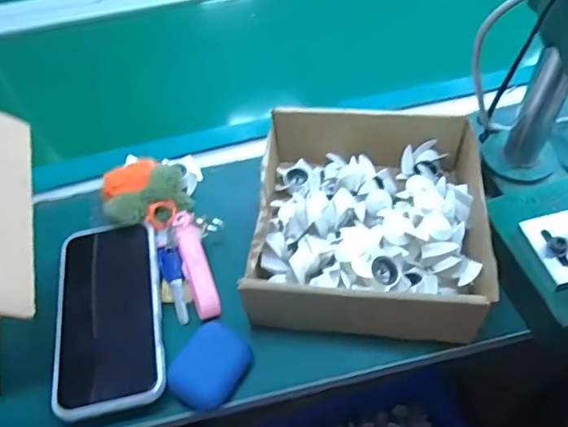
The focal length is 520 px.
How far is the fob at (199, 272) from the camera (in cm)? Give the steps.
Edge pixels: (179, 212), (211, 319)
True size ≈ 9.9 cm
Size in pixels = sqrt((211 - 179)^2 + (319 - 212)^2) = 112 px
Depth = focal length * true size / size in pixels = 520 * 9.9 / 112 = 46.0 cm
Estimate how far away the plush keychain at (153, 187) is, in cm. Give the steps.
Edge pixels: (102, 201), (192, 201)
True size ≈ 8.5 cm
Size in pixels = 192 - 102 = 90 px
Depth = focal length * true size / size in pixels = 520 * 8.5 / 90 = 49.1 cm
